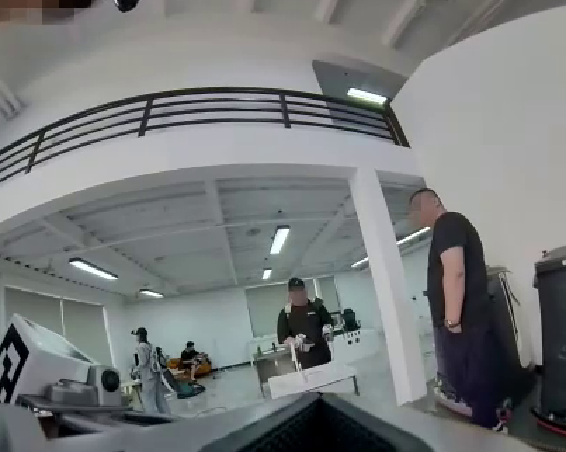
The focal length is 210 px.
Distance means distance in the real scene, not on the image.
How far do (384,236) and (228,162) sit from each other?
143.7 centimetres

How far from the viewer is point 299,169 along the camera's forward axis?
1.95 meters

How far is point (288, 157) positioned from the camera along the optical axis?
1891mm

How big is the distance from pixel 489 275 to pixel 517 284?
0.49m

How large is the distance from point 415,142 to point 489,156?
39.24 inches

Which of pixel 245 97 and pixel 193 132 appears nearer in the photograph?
pixel 193 132

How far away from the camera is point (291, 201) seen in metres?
2.89

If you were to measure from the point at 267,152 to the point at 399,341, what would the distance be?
1.94 meters

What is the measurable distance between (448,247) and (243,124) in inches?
84.69

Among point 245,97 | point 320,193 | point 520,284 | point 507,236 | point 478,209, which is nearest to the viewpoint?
point 520,284

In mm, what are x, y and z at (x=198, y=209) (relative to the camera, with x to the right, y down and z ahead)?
(-1027, -220, 2657)

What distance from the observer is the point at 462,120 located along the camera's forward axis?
1.60 metres

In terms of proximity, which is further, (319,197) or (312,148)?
(319,197)

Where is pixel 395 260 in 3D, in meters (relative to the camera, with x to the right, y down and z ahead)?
(0.957, 0.263, 1.646)

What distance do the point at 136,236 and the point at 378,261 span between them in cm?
305.7

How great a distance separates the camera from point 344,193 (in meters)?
2.86

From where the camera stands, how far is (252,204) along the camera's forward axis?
2791 mm

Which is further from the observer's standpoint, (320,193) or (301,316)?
(320,193)

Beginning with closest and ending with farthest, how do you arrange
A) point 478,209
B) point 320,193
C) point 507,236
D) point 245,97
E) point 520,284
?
point 520,284, point 507,236, point 478,209, point 245,97, point 320,193

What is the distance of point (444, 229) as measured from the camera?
837 millimetres

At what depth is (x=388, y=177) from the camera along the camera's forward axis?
2159 millimetres

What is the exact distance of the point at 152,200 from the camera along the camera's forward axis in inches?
91.65

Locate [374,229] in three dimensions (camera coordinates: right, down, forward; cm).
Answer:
(78.7, 0.7, 176.2)
